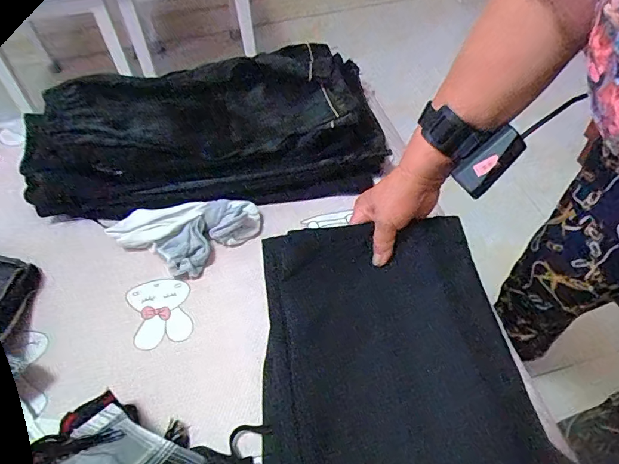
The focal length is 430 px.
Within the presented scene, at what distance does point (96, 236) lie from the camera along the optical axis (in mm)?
614

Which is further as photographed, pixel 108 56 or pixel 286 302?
pixel 108 56

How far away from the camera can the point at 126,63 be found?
2.297 meters

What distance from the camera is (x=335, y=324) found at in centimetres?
48.9

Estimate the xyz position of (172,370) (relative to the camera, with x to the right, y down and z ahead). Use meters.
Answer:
(-0.155, 0.157, 0.488)

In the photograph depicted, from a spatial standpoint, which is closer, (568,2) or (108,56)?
(568,2)

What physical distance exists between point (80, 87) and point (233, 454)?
1.924 ft

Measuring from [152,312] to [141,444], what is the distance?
19.2 cm

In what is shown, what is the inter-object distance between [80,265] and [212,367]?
0.250 m

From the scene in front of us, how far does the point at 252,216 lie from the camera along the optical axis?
596 millimetres

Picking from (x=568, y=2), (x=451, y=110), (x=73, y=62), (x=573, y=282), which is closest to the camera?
(x=568, y=2)

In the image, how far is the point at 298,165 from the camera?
0.624 meters

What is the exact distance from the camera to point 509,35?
37.0 centimetres

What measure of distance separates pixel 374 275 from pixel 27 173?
0.526 meters

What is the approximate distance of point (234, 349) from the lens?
0.506m

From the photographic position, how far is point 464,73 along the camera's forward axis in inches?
16.06

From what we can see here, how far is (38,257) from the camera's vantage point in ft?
1.950

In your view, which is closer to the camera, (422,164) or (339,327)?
(422,164)

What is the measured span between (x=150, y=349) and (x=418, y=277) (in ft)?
1.065

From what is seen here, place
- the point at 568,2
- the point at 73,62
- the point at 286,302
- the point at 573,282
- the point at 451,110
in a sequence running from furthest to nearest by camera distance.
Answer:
the point at 73,62 → the point at 573,282 → the point at 286,302 → the point at 451,110 → the point at 568,2

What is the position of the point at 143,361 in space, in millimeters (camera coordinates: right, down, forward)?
(-191, 149, 497)

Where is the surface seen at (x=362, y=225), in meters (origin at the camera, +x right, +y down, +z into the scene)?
(0.061, -0.007, 0.497)

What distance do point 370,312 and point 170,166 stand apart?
1.136ft
